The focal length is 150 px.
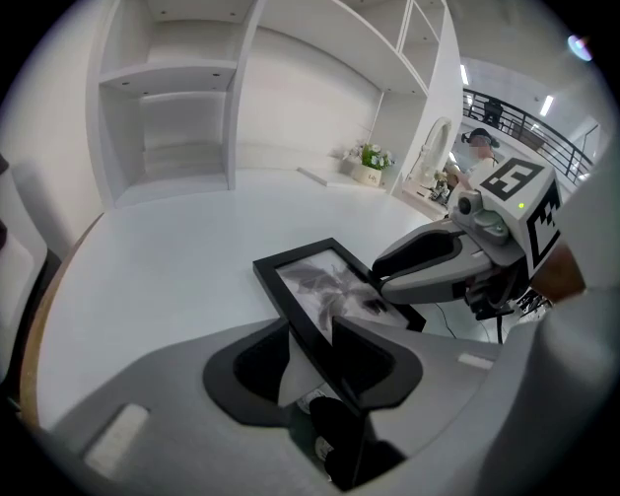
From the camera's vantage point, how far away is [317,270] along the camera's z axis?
0.141 m

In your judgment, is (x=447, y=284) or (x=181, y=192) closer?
(x=447, y=284)

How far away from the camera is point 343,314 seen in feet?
0.389

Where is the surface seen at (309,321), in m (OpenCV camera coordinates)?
(-0.001, 0.058, 0.110)

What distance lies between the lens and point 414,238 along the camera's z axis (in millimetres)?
154

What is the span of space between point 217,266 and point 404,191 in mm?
1488

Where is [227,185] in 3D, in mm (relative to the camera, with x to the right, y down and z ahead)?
(-187, -140, 297)

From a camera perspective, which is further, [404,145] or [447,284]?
[404,145]

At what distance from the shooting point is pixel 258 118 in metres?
0.405

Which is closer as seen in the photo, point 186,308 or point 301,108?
point 186,308

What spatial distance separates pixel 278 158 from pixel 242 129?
0.556ft

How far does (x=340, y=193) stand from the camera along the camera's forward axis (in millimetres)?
453

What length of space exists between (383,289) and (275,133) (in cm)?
61.3

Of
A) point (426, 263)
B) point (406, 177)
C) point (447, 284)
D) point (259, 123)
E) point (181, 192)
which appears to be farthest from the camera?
point (406, 177)

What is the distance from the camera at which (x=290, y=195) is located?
0.345 m

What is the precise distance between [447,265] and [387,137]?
0.816 meters

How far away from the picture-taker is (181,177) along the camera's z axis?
0.291 metres

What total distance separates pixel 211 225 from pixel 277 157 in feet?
1.500

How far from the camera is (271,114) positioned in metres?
0.416

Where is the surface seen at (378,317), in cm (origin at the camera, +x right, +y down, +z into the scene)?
(6.2, 6.3, 12.1)

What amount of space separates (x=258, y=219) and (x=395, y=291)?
0.216 meters

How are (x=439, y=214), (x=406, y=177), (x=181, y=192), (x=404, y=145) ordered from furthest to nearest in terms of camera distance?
(x=406, y=177)
(x=439, y=214)
(x=404, y=145)
(x=181, y=192)

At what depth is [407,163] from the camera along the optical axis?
1050 mm
